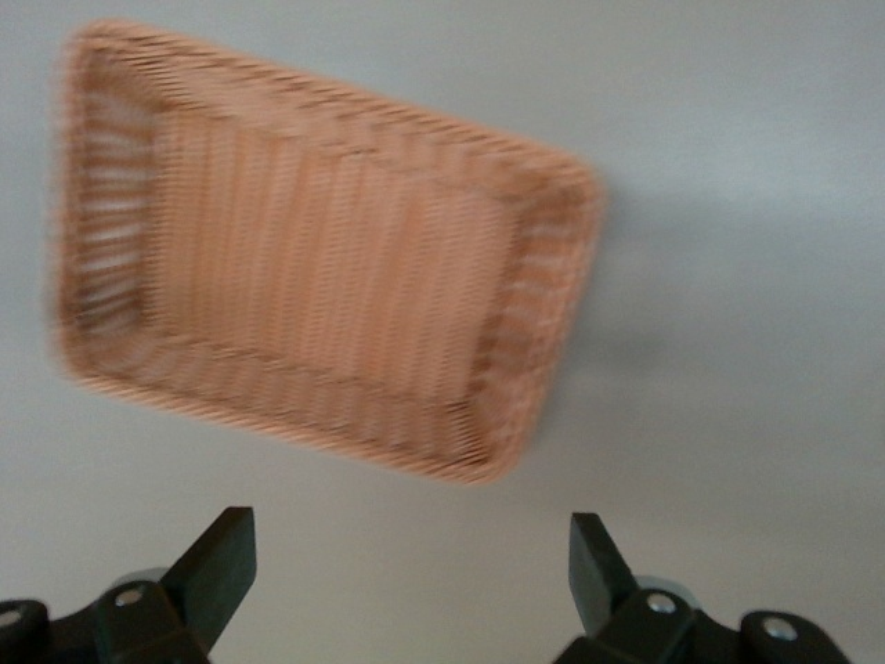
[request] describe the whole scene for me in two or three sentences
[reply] an empty orange-brown woven basket sits tilted on a plain, pale grey surface, looking a bit blurry. two black gripper fingers poke in from the bottom left and bottom right corners. there's a soft shadow to the right of the basket.
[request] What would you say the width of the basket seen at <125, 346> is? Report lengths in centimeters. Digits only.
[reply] 24.4
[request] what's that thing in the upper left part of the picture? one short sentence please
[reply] it's an empty, rectangular woven basket.
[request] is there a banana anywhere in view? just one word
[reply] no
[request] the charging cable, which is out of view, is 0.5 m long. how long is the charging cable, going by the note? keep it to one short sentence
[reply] the charging cable is 0.5 m long.
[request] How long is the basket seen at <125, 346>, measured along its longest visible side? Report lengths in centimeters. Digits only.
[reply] 34.4
